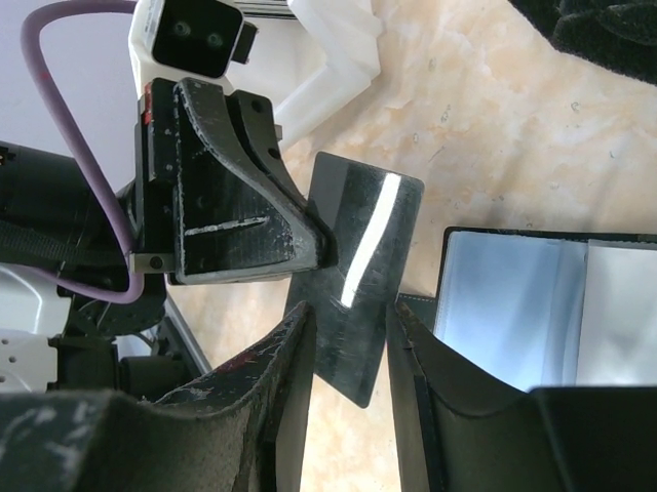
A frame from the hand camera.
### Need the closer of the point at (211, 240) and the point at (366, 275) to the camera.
The point at (366, 275).

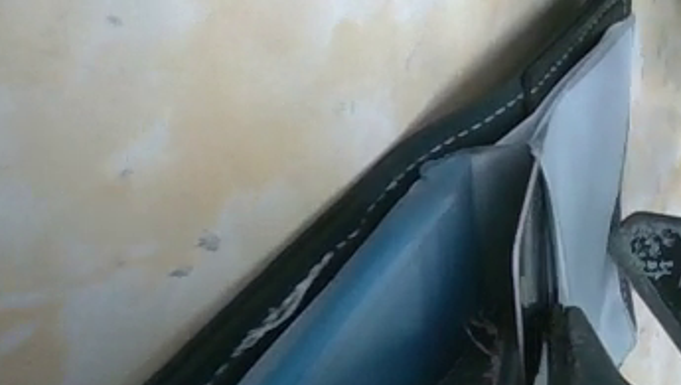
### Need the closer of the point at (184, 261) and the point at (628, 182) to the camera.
The point at (184, 261).

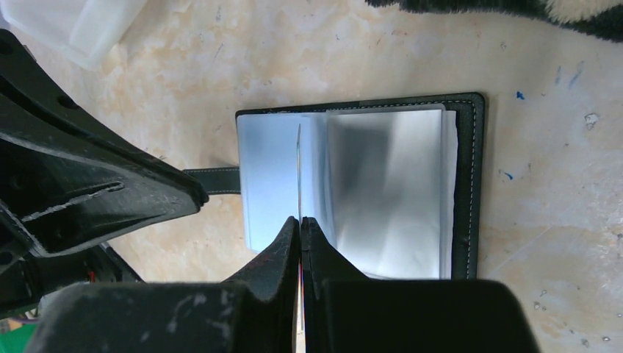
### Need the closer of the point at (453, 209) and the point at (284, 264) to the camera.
The point at (284, 264).

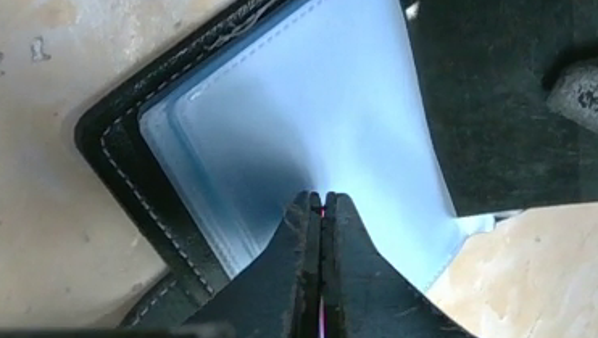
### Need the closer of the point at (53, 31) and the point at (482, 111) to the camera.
The point at (53, 31).

